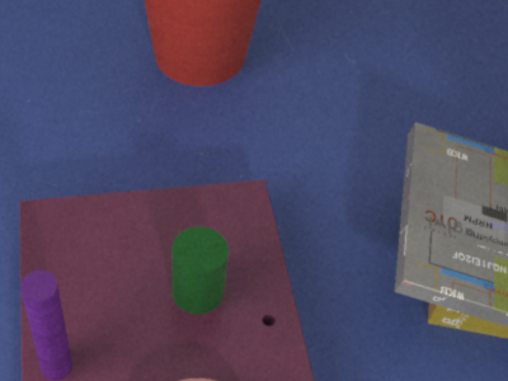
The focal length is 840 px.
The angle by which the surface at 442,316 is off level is 90 deg.
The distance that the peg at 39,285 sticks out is 62 mm.
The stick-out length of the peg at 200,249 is 33 mm.
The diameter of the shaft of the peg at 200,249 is 24 mm.
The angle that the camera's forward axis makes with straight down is 40 deg.
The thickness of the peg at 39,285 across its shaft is 13 mm.
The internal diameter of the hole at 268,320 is 6 mm.
